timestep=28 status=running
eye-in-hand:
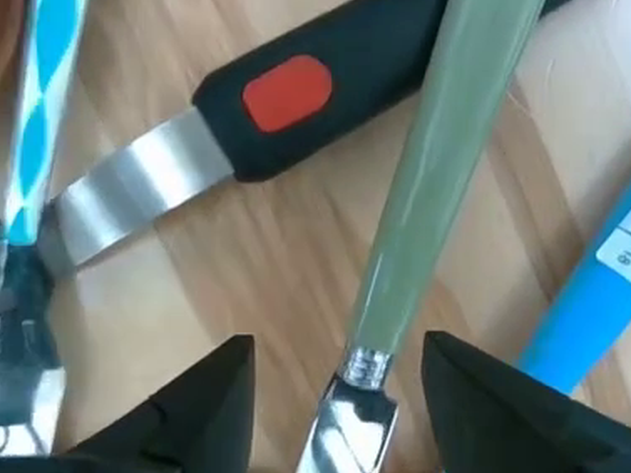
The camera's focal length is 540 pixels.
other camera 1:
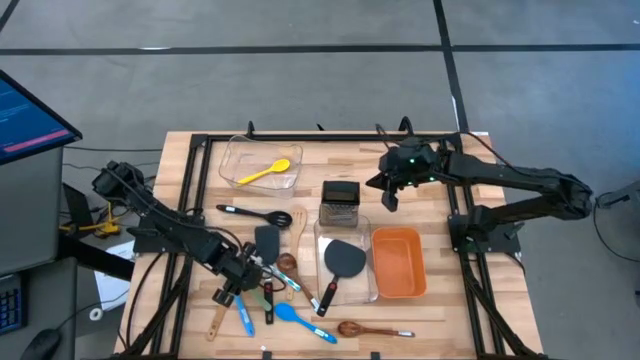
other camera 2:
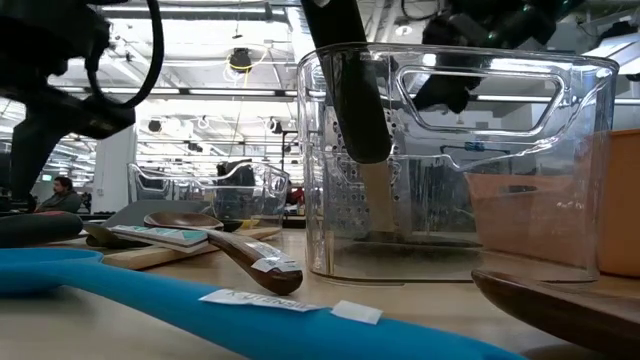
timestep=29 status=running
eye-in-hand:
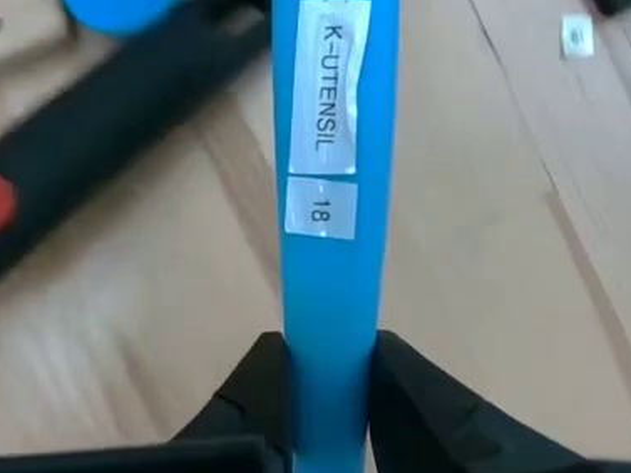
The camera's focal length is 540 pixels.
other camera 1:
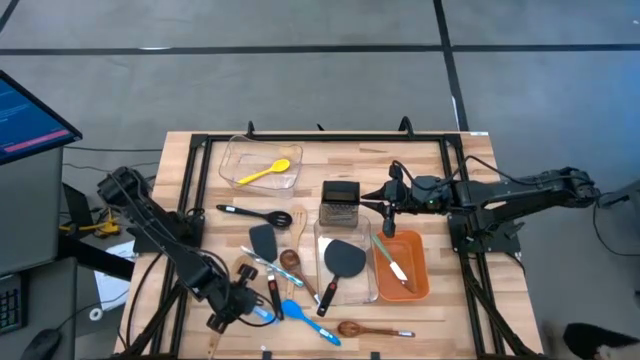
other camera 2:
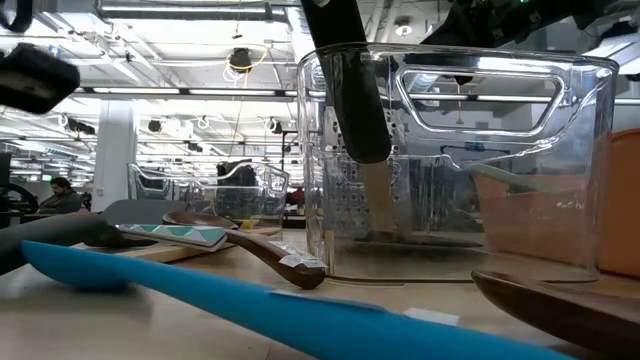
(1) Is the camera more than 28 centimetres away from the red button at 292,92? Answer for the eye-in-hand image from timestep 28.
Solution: no
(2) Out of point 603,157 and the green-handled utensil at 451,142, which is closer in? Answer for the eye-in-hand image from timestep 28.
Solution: the green-handled utensil at 451,142
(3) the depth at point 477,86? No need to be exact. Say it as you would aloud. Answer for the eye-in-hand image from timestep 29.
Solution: sixteen centimetres
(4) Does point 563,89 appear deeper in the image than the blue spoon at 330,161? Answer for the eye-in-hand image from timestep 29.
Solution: yes
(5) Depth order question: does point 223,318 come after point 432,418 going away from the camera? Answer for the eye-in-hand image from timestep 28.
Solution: yes
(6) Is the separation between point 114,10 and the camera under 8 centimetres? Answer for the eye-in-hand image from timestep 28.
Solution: no
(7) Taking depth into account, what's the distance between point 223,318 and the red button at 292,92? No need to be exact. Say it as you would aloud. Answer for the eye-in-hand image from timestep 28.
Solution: six centimetres
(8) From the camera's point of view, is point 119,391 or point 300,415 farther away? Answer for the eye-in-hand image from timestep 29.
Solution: point 119,391
